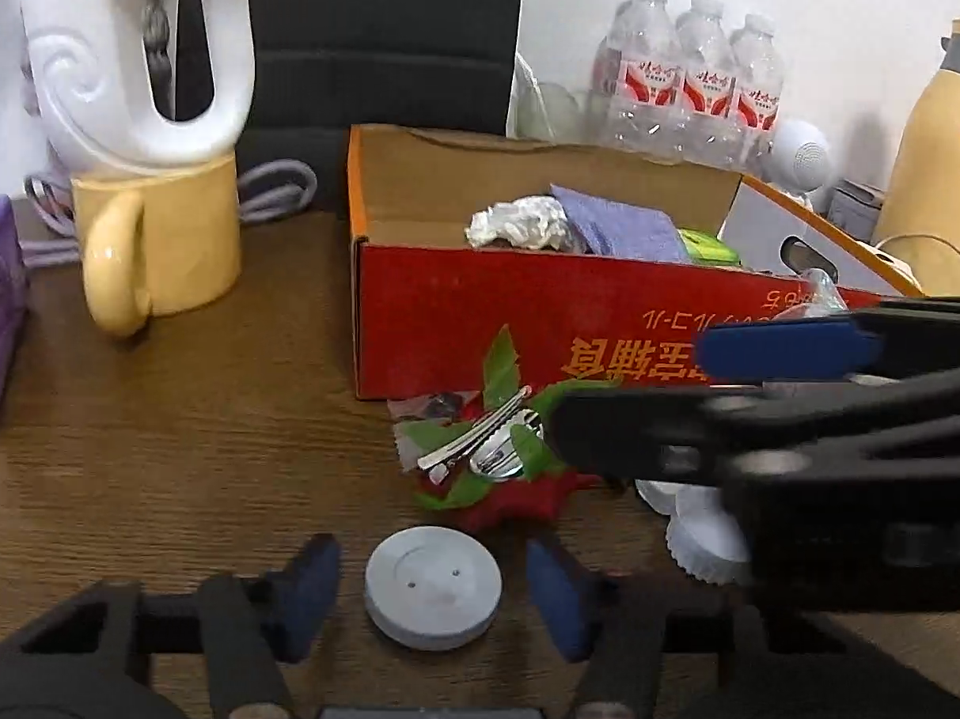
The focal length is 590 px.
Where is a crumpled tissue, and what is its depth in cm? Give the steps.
Location: (517, 224)
Edge pixels: (471, 220), (572, 225)
Size in pixels = √((572 − 471)² + (225 − 220)²) = 101 px
Real size ≈ 6.8 cm
Distance = focal length × real size ÷ size in pixels = 590 × 6.8 ÷ 101 = 39.7 cm
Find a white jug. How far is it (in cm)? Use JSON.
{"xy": [138, 30], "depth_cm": 21.7}
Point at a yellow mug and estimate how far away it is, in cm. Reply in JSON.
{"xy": [161, 251], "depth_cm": 26.6}
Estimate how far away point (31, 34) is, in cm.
18.3
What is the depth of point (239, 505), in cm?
19.3
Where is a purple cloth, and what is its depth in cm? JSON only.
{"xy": [620, 232], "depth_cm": 37.6}
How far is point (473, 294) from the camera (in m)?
0.219
